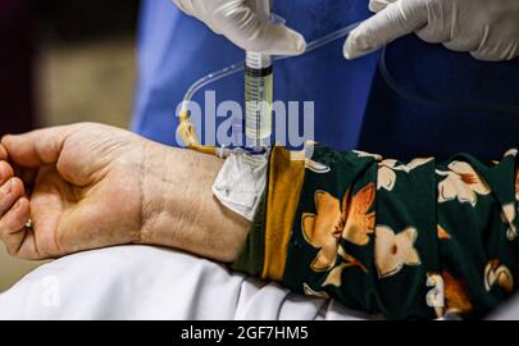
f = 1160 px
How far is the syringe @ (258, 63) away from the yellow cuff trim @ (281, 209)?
10.4 cm

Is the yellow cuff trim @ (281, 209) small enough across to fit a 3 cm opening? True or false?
True

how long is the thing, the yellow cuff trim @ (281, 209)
8.7 cm

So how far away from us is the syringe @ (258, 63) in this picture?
80.5 cm

